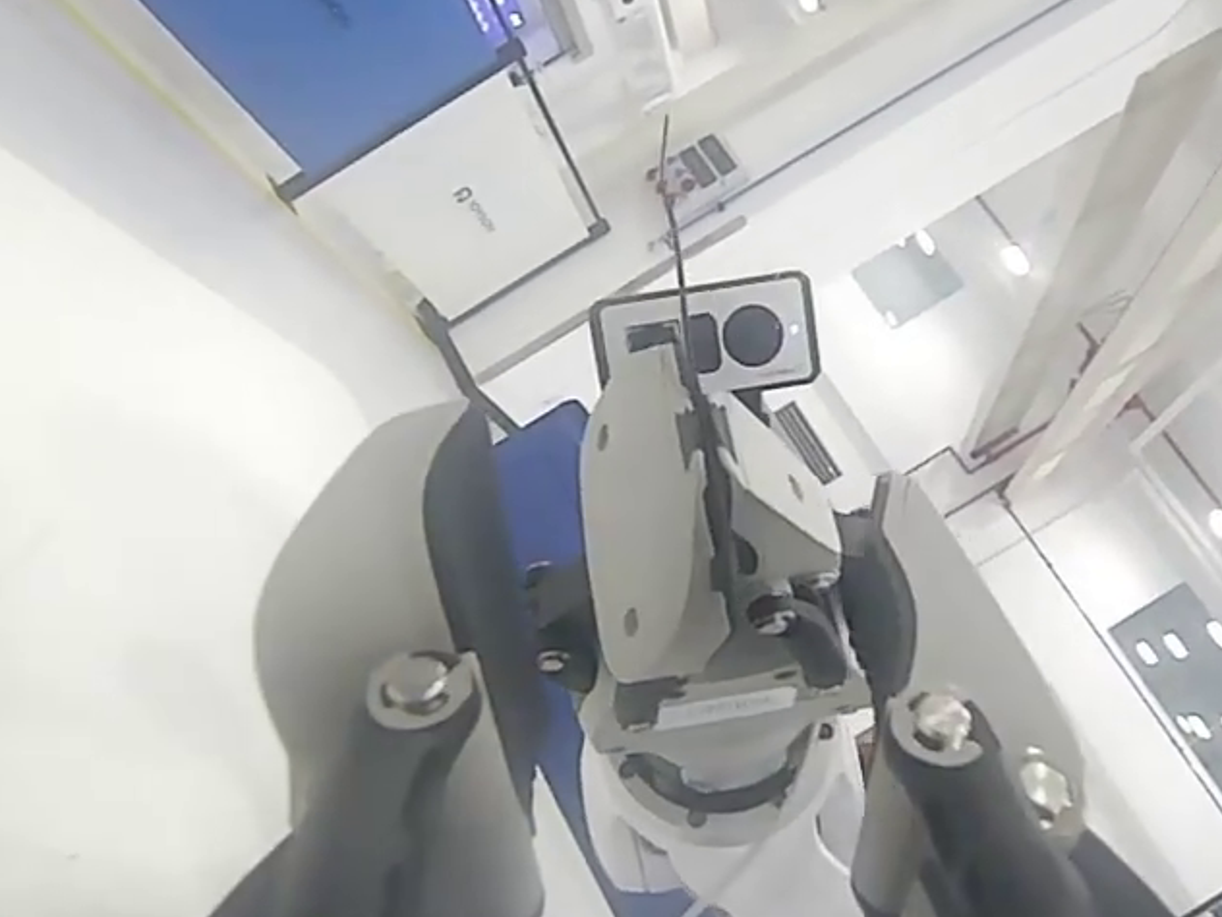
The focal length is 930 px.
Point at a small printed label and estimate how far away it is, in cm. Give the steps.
Position in the image: (780, 695)
Opposite edges: (657, 718), (798, 695)
Apparent span = √((798 - 657)² + (718 - 695)²) = 143 px
Actual span ≈ 3.4 cm
Distance = focal length · actual span / apparent span = 930 · 3.4 / 143 = 22.1 cm
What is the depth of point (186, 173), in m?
2.866
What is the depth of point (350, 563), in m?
0.100
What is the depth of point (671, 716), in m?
0.214
